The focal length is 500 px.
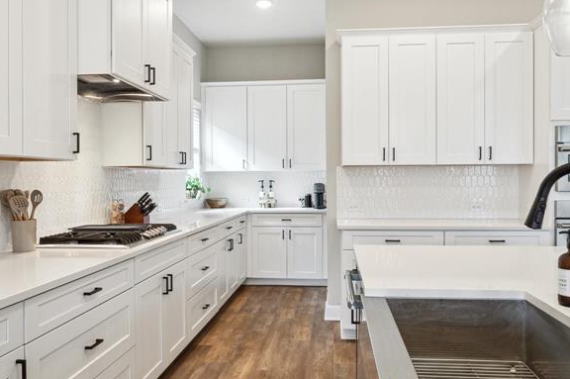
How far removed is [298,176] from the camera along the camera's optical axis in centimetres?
634

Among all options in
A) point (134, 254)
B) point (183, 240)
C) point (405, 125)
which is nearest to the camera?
point (134, 254)

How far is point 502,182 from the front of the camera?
426 cm

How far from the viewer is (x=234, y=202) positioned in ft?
21.2

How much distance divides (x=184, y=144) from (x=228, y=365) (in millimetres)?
2063

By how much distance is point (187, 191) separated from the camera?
18.7ft

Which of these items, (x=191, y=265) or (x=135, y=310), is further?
(x=191, y=265)

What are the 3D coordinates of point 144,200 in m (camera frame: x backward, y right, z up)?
(-3.60, -1.02, -0.07)

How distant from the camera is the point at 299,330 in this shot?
4.17m

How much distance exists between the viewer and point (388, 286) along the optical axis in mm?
1585

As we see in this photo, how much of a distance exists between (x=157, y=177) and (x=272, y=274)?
185cm

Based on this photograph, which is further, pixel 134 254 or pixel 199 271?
pixel 199 271

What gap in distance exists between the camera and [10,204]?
2423 millimetres

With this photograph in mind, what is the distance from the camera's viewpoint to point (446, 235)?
12.3ft

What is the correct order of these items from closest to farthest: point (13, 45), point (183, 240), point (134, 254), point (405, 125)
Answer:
point (13, 45), point (134, 254), point (183, 240), point (405, 125)

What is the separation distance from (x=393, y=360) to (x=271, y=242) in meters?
4.73

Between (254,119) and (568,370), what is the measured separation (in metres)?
5.07

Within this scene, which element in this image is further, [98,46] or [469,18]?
[469,18]

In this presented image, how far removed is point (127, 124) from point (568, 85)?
3173 millimetres

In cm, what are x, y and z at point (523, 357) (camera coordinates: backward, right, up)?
(-148, 70, -49)

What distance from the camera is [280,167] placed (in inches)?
236

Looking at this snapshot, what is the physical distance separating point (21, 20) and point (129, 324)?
150cm

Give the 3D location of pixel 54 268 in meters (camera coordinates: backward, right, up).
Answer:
(-2.03, -0.94, -0.32)
